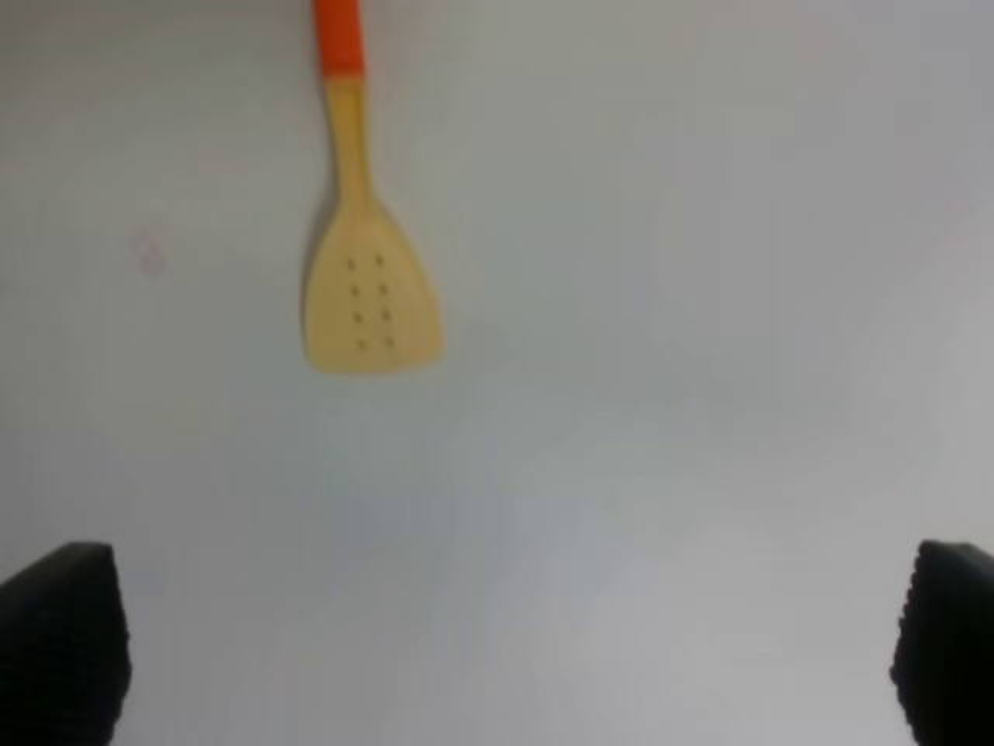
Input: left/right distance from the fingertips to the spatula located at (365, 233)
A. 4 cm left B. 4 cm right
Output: A. 4 cm left
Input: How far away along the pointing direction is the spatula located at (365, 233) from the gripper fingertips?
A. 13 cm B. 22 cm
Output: B. 22 cm
